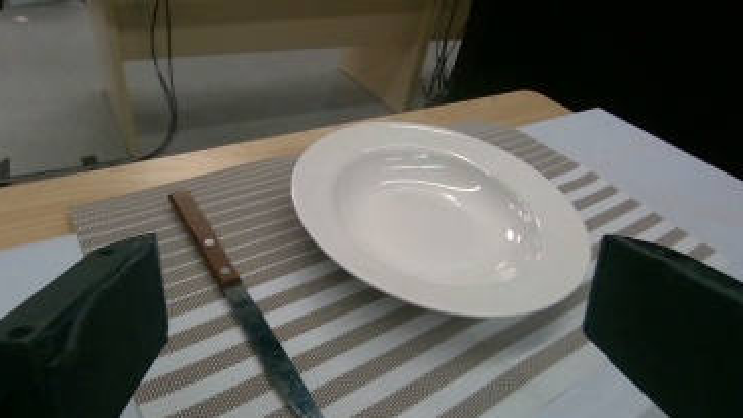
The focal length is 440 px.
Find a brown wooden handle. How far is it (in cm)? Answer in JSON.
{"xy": [189, 214], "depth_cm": 31.0}
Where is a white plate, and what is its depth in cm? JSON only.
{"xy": [435, 216], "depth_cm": 34.7}
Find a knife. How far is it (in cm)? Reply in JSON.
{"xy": [279, 368], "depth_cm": 23.8}
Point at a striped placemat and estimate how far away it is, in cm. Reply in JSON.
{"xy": [429, 380], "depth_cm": 24.8}
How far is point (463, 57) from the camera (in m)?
1.46
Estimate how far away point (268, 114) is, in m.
1.87
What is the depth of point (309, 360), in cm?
24.7
